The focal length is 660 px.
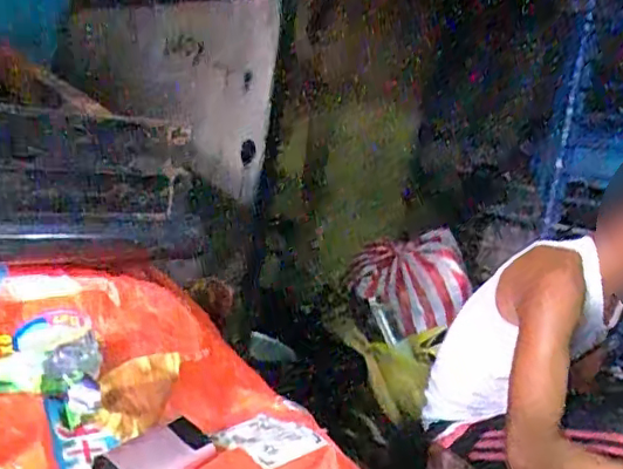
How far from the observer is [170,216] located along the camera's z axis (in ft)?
2.405

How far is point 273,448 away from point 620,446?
0.706 m

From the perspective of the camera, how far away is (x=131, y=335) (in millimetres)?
640

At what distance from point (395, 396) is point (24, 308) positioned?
3.867ft

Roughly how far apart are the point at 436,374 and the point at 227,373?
0.775m

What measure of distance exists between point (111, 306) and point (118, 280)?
0.028m

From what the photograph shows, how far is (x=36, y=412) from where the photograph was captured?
18.70 inches

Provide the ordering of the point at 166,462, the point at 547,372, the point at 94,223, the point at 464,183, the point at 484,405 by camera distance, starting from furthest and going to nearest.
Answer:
the point at 464,183, the point at 484,405, the point at 547,372, the point at 94,223, the point at 166,462

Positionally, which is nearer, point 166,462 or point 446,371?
point 166,462

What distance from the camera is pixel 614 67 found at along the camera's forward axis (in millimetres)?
1570

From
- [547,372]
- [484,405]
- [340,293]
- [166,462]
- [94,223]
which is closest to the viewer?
[166,462]

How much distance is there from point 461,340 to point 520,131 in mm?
646

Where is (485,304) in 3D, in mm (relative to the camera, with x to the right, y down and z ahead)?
(327, 131, 1243)

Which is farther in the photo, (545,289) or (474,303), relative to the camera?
(474,303)

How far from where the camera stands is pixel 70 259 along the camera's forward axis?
25.94 inches

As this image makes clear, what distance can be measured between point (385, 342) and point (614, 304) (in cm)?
56.5

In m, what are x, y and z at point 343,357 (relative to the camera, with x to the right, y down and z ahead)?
(0.077, 0.294, 1.592)

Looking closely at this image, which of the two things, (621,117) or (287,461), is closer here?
(287,461)

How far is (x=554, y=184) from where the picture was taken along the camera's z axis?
176.8 cm

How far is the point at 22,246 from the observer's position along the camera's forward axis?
0.604 meters

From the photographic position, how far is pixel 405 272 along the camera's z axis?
1.716 meters

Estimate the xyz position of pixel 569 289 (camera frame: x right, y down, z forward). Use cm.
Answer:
(40.9, 8.6, 104.8)

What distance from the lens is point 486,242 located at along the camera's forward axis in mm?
1865
